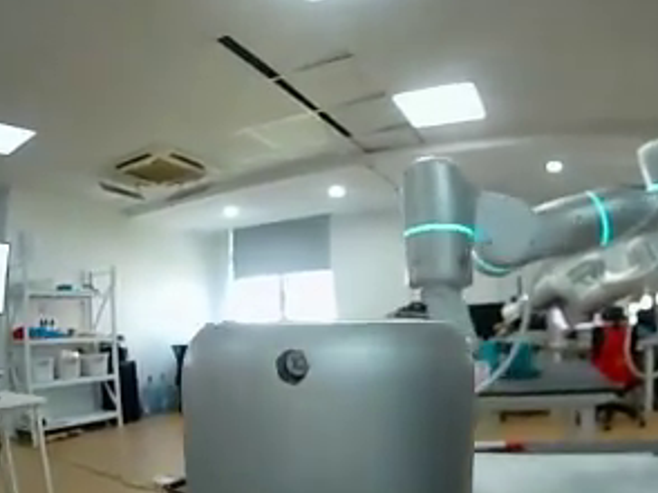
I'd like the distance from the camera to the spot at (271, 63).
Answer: approx. 284.8 cm
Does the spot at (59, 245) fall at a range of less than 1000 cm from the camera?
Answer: yes
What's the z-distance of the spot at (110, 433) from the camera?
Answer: approx. 408.4 cm
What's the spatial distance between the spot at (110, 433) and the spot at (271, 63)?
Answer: approx. 368.5 cm
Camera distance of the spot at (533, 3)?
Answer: approx. 217.2 cm
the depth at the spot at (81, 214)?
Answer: approx. 485.5 cm
